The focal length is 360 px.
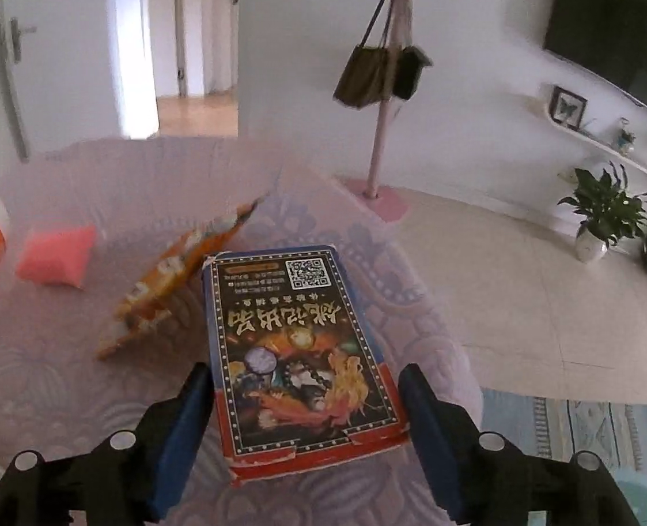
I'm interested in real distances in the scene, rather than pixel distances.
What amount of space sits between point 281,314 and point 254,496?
0.245 ft

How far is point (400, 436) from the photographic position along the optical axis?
9.9cm

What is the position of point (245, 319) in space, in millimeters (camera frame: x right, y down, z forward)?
(-28, 20, 124)

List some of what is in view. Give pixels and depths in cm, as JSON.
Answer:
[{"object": "box", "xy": [293, 348], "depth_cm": 11.8}]

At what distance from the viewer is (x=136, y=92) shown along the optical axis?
1.760 meters

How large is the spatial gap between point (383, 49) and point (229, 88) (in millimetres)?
2239

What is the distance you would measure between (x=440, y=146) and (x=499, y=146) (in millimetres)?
295

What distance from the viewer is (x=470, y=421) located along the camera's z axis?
0.272ft

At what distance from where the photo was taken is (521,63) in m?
1.192

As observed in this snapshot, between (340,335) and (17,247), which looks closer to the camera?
(340,335)

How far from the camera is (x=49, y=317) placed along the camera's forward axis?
16.8 centimetres

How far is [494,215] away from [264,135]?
4.057 ft

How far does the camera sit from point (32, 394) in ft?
0.428

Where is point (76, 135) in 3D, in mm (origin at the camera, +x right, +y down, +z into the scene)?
(-1181, -644, 1336)

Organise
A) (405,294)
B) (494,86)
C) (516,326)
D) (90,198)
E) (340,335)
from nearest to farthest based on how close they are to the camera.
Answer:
(340,335) → (405,294) → (90,198) → (516,326) → (494,86)

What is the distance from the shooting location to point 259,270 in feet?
0.463

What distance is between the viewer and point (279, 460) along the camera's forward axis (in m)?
0.090

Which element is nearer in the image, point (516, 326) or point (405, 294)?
point (405, 294)
